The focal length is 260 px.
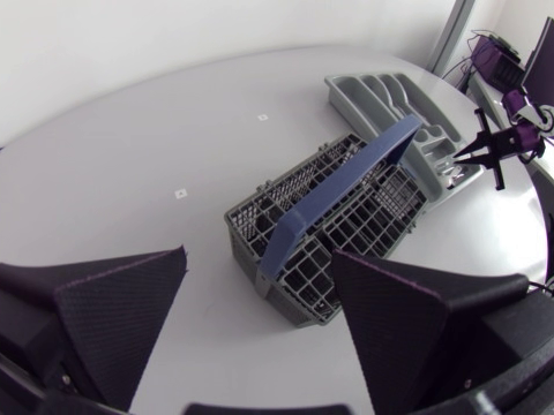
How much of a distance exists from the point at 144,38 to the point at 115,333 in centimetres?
64.7

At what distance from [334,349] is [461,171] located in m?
0.499

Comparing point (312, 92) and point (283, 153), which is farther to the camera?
point (312, 92)

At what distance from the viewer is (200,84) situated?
1.816 feet

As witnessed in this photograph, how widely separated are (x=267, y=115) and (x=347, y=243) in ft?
1.164

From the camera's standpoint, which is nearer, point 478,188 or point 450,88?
point 478,188

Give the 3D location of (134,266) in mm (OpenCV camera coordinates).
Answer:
(-41, 18, 67)

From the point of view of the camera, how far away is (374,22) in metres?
0.749

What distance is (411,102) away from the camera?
0.612 m

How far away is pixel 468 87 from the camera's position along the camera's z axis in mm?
1076

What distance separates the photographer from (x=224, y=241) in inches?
14.72

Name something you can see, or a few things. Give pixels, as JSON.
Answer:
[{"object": "basket", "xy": [330, 219]}]

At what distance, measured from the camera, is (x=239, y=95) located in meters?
0.545

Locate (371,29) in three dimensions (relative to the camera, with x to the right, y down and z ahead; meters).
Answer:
(0.364, -0.660, 0.771)

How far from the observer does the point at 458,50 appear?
3.193 feet

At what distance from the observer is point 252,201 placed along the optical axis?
27.4 cm

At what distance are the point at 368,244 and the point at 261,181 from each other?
0.226m

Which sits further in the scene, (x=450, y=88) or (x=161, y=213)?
(x=450, y=88)
